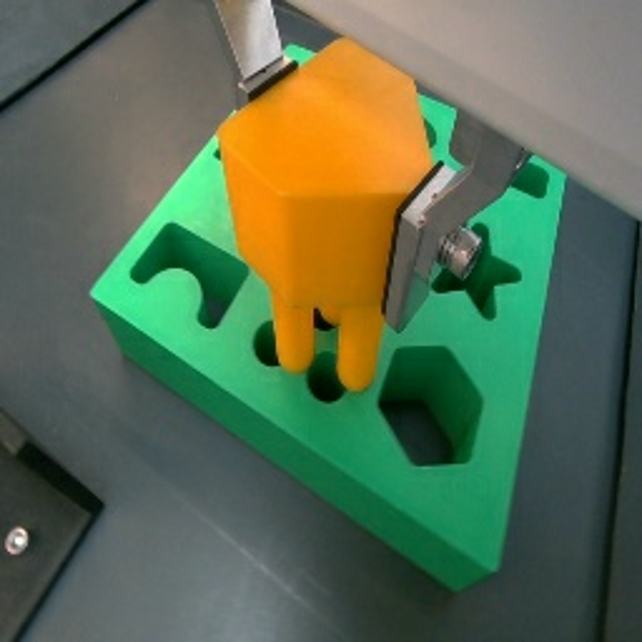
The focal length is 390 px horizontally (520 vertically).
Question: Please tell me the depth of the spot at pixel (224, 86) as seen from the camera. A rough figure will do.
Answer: 39 centimeters

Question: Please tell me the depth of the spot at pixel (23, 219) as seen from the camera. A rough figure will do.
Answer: 31 centimeters

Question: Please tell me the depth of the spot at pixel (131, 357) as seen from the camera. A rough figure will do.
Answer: 25 centimeters

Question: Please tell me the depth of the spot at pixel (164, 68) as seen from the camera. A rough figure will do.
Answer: 40 centimeters

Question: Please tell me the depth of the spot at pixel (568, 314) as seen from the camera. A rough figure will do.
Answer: 28 centimeters

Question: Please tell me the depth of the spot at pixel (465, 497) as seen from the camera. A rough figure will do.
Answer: 17 centimeters

